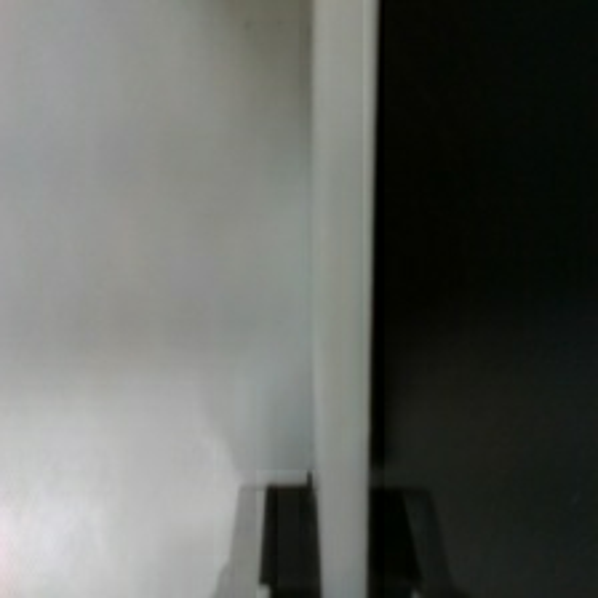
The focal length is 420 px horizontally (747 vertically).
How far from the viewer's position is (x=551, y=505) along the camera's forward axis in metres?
0.11

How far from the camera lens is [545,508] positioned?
0.11 m
